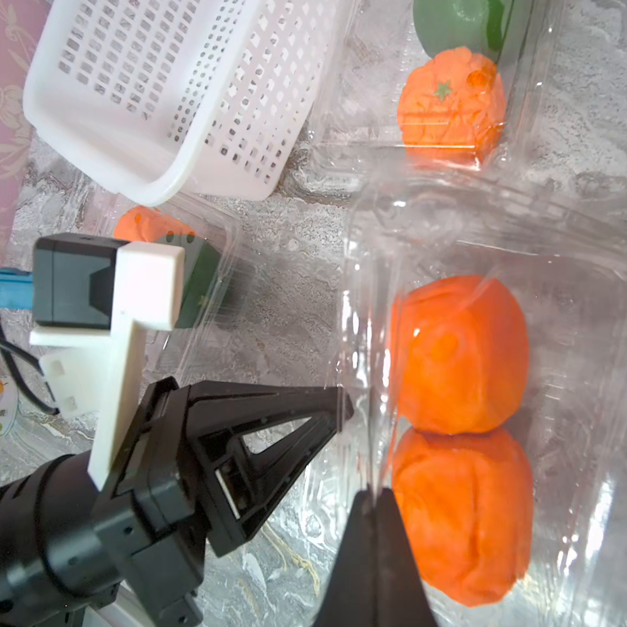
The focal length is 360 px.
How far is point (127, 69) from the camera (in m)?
0.37
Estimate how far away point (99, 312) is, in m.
0.14
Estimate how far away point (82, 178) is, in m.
0.47
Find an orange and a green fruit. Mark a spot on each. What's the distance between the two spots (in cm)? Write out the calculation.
Orange: pixel (460, 343), depth ≈ 16.2 cm
Green fruit: pixel (460, 18), depth ≈ 20.1 cm
Offset in the image plane ≈ 16.4 cm
Depth offset = 20.1 − 16.2 = 3.9 cm
Straight-line distance = √(offset in the image plane² + depth offset²) = √(16.4² + 3.9²) = 16.9 cm
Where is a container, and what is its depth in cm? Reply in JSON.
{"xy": [173, 83], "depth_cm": 39.0}
